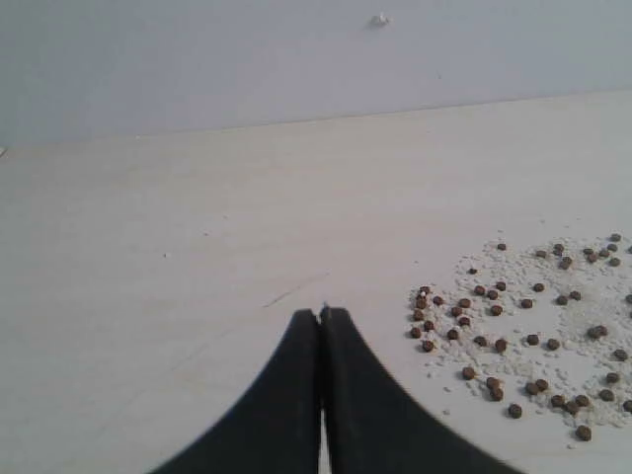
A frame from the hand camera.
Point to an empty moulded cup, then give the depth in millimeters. I'd need a view that shows the empty moulded cup, and this one doesn't.
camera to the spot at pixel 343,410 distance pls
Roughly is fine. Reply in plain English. Relative to the camera, the spot at pixel 343,410 sits at a depth of 74 mm.
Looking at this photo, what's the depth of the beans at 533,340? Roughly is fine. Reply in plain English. The beans at 533,340 lies at roughly 331 mm from the camera.
